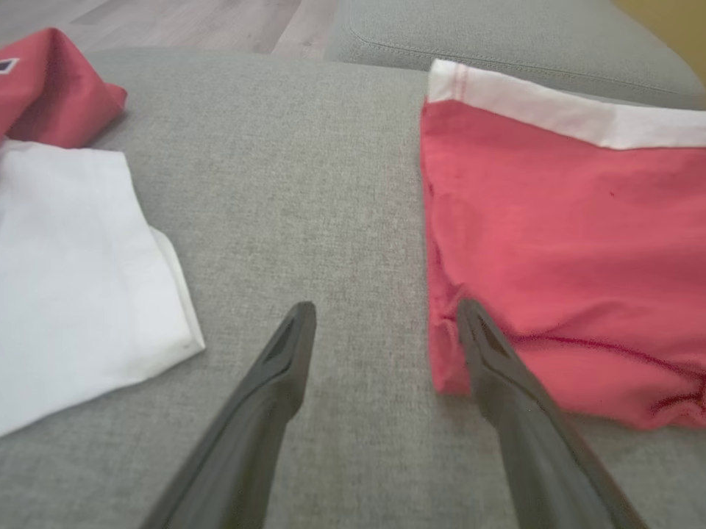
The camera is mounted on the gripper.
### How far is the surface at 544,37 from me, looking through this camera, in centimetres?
~45.2cm

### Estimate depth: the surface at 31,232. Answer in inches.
~5.6in

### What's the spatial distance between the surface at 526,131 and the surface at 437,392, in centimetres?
~14.7cm

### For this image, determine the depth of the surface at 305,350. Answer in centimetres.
~9.0cm

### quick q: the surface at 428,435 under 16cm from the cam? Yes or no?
Yes

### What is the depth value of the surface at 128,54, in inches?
~11.0in

